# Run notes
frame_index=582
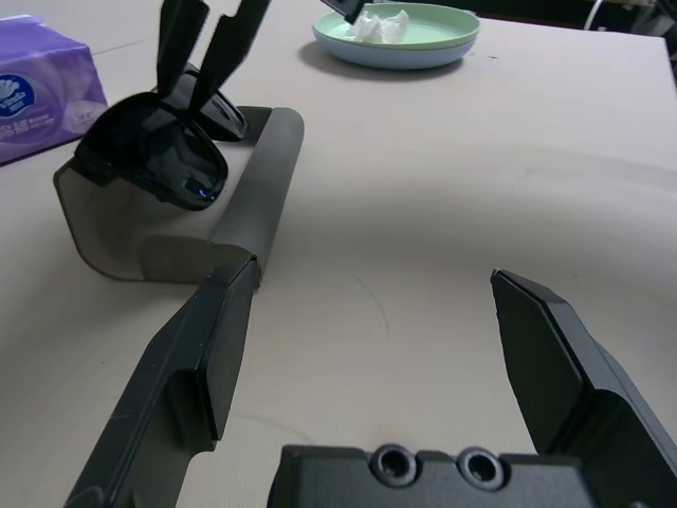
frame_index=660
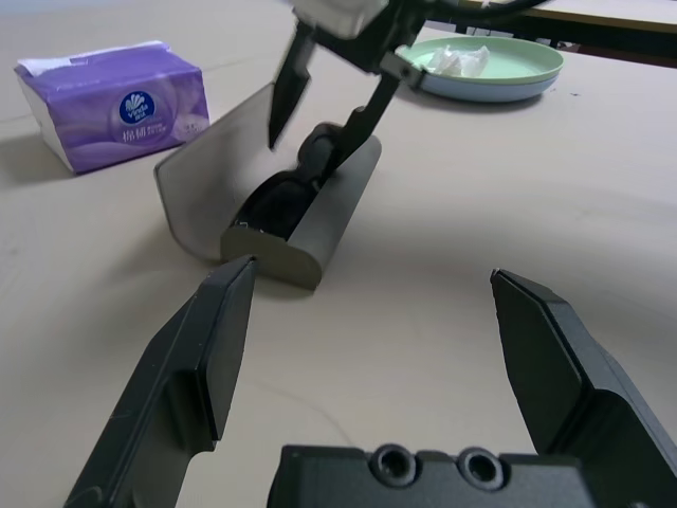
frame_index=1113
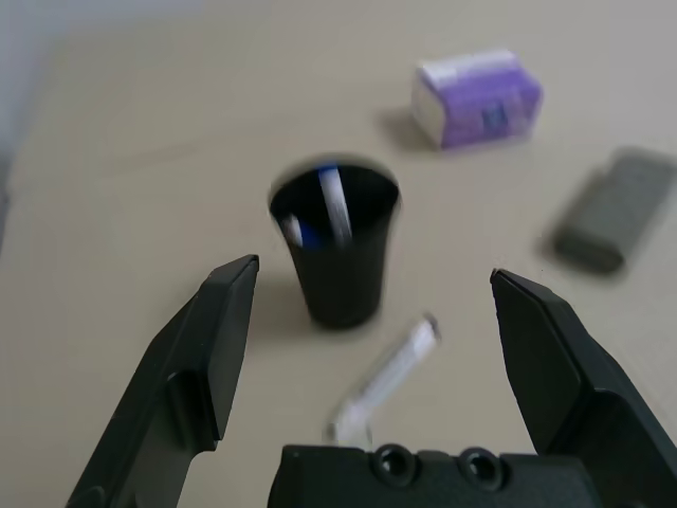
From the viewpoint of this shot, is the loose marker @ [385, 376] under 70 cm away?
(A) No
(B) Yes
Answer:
(B) Yes
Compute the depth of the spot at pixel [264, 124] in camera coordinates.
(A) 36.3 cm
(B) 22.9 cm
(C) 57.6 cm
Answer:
(C) 57.6 cm
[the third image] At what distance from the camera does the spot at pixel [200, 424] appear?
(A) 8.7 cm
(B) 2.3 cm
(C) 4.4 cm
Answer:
(A) 8.7 cm
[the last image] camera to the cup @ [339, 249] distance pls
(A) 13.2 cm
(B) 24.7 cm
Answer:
(B) 24.7 cm
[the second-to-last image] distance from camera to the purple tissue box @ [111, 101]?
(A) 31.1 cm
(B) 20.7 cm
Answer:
(A) 31.1 cm
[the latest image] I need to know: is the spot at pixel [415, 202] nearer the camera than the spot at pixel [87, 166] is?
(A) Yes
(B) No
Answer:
(A) Yes
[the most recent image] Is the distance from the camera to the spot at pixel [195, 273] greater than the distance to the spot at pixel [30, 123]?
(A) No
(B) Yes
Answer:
(A) No
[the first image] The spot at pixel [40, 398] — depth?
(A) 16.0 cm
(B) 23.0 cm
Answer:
(A) 16.0 cm
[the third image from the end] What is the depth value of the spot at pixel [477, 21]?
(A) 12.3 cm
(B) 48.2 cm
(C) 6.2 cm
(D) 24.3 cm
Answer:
(B) 48.2 cm
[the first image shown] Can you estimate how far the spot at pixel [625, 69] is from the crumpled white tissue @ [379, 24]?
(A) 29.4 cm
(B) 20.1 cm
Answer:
(A) 29.4 cm
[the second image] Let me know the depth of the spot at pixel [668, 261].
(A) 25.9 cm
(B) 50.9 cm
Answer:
(A) 25.9 cm
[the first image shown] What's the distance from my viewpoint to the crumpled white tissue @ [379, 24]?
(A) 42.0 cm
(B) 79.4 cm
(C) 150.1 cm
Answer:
(A) 42.0 cm
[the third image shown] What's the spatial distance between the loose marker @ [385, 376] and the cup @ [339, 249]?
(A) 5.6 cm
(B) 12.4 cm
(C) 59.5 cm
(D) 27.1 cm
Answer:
(B) 12.4 cm
